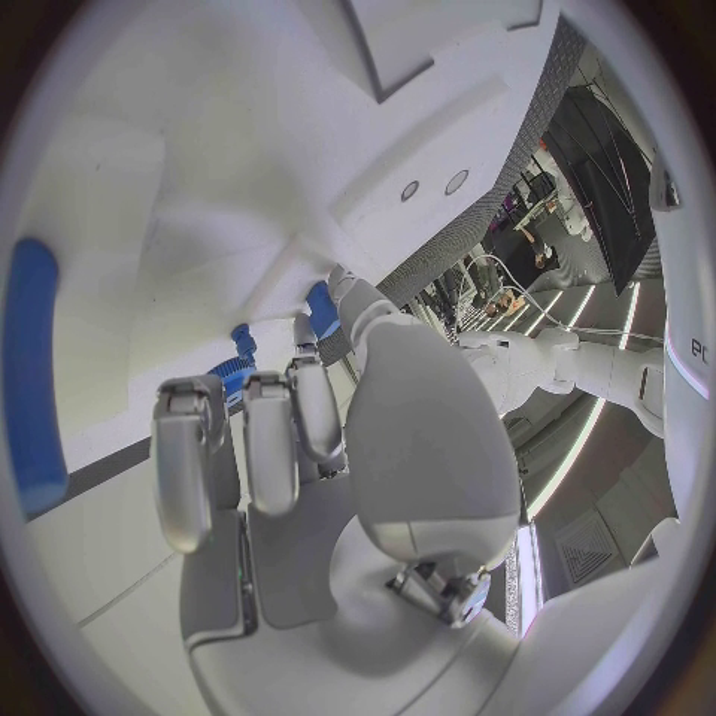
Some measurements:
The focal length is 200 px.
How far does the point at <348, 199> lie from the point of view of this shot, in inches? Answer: 3.4 in
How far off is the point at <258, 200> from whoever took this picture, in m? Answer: 0.061 m
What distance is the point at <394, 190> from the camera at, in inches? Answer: 3.7 in
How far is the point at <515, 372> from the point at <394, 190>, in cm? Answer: 27.2 cm
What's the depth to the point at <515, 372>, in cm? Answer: 23.3 cm
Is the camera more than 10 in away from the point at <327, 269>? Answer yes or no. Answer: No
